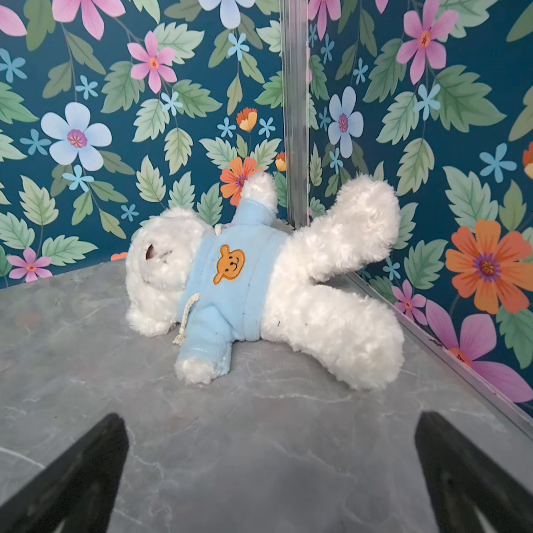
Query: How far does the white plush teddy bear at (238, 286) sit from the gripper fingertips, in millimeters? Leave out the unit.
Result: 202
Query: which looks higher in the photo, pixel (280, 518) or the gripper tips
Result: the gripper tips
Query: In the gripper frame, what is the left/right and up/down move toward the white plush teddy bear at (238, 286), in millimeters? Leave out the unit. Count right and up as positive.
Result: (-26, -65)
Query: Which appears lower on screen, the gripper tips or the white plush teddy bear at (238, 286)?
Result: the gripper tips
